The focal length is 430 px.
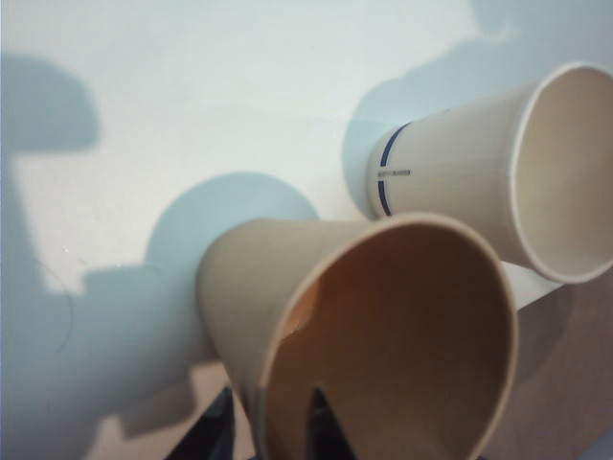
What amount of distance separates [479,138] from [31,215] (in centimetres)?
14.8

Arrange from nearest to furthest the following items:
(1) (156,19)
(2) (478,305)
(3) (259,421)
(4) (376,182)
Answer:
(3) (259,421)
(2) (478,305)
(1) (156,19)
(4) (376,182)

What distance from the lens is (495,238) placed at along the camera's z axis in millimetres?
140

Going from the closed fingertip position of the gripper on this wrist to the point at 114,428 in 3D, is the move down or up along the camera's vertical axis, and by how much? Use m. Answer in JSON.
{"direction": "down", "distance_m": 0.035}

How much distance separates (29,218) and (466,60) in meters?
0.212

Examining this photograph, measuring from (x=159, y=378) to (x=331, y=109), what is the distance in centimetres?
13.2

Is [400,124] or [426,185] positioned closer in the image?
[426,185]

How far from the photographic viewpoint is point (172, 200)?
0.163 meters

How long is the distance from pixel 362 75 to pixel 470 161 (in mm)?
80

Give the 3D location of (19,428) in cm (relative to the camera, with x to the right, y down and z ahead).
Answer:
(-10.0, 6.7, 14.7)

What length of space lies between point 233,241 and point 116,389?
0.070 m

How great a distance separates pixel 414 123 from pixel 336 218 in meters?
0.054

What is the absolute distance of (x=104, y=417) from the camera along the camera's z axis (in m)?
0.160

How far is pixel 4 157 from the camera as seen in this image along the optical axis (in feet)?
0.449

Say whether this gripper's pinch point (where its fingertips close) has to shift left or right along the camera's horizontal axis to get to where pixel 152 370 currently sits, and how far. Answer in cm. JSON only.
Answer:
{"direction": "left", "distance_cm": 5.2}

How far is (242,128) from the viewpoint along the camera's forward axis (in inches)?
6.84

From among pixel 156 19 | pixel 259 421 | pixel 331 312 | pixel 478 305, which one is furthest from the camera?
pixel 331 312

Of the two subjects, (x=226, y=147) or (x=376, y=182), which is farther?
(x=376, y=182)

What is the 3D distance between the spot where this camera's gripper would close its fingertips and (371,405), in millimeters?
54

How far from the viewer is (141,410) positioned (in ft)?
0.544

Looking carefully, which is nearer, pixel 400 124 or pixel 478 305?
pixel 478 305

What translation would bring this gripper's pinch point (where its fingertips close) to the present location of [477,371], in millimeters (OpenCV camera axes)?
(56, 2, 29)

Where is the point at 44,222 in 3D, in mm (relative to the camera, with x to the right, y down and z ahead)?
(-89, -3, 144)

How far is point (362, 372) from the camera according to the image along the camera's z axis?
0.151m

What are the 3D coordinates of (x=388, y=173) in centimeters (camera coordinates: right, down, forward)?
(3.2, -2.5, 18.9)

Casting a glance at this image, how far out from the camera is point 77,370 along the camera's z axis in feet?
0.504

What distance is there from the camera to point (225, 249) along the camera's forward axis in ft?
0.498
